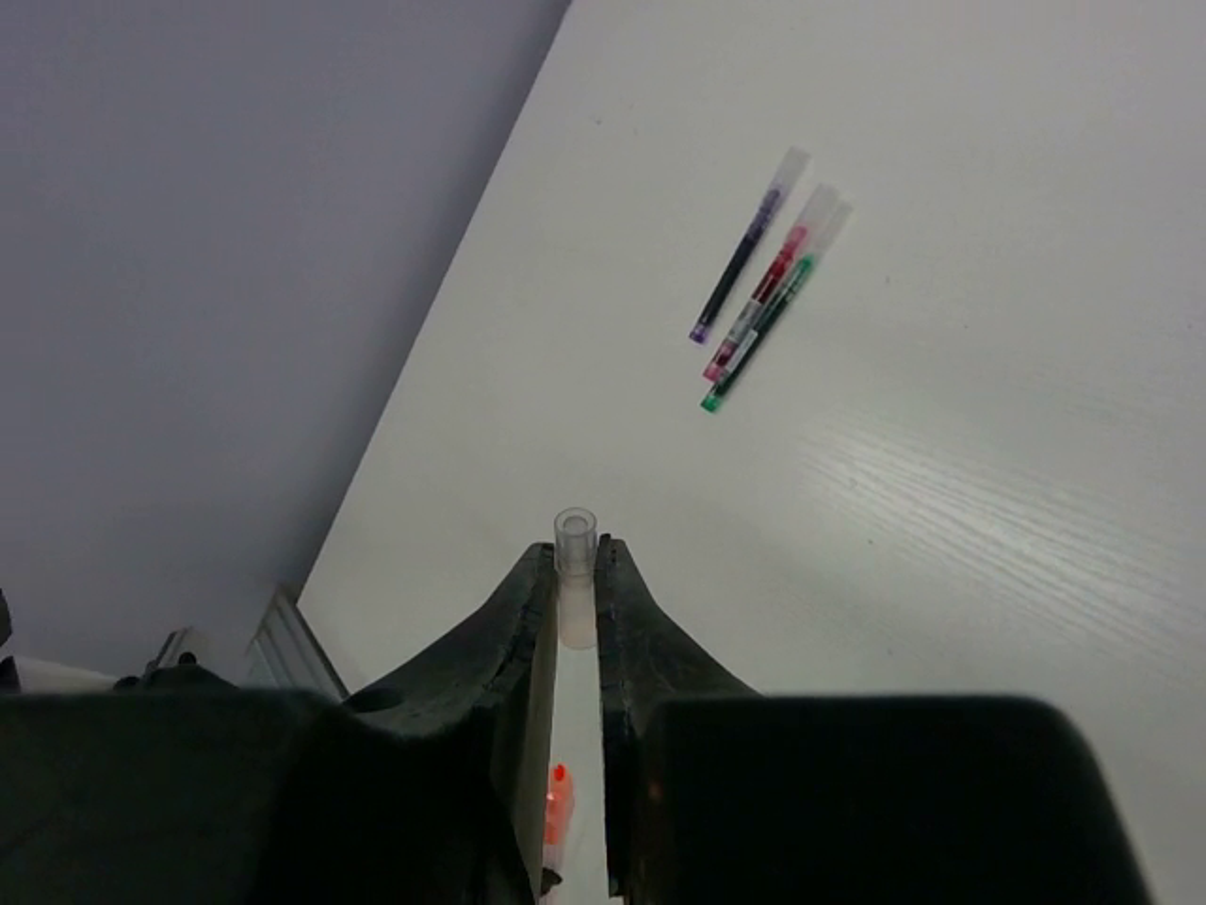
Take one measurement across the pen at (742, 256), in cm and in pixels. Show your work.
Real size ≈ 14.0 cm
Endpoints: (695, 341), (800, 152)
Size in the image = √((800 - 695)² + (341 - 152)²) = 216 px
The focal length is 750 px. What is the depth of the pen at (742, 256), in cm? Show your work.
Distance = focal length · real size / size in the image = 750 · 14.0 / 216 = 48.6 cm
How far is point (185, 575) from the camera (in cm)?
75.4
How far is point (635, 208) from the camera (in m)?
0.58
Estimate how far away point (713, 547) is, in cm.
45.3
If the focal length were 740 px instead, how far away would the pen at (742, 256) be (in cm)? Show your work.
Distance = focal length · real size / size in the image = 740 · 14.0 / 216 = 48.0 cm
